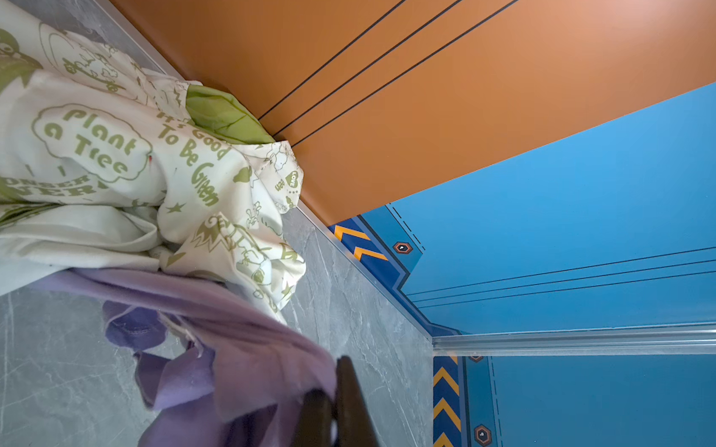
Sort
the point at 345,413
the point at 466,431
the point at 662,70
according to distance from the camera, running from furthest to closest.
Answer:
1. the point at 466,431
2. the point at 662,70
3. the point at 345,413

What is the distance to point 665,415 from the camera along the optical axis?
66.7 cm

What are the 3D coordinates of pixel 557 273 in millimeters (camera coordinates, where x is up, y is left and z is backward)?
(-100, -429, -659)

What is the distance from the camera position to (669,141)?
0.422 m

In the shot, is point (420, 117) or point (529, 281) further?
point (529, 281)

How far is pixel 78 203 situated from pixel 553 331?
100.6 cm

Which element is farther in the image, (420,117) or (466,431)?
(466,431)

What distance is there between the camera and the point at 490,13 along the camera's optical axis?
1.118ft

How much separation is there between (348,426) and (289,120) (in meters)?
0.491

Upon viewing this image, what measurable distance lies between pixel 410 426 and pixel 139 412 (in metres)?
0.616

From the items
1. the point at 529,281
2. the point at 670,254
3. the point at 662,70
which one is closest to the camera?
the point at 662,70

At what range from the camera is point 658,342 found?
28.39 inches

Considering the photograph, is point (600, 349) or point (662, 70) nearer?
point (662, 70)

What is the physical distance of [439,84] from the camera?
1.336ft

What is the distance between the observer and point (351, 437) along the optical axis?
0.209 feet

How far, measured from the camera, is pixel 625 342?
75.2cm

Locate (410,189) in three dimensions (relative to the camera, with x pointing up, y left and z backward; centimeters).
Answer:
(6.3, -9.8, -55.6)

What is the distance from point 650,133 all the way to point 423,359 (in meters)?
0.692

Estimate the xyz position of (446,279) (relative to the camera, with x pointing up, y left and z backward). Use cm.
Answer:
(-13.1, -22.0, -75.1)

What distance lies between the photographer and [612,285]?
0.654 meters

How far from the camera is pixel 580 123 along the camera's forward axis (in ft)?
1.369

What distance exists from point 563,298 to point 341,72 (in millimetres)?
696

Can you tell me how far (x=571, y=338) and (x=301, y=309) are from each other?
2.394 ft
